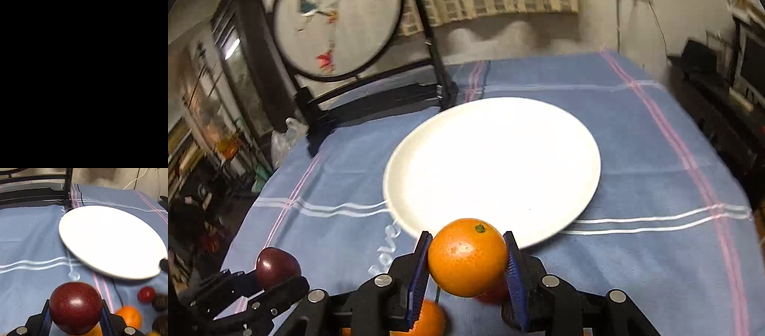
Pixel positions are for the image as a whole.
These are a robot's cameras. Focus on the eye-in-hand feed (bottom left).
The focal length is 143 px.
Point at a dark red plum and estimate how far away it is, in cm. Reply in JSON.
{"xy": [75, 308], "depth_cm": 9.0}
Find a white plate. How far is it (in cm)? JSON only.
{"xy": [112, 241], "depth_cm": 32.4}
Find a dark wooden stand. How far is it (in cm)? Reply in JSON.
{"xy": [12, 197], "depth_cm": 35.7}
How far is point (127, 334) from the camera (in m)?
0.068
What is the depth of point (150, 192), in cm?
104.9
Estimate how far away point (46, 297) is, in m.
0.216
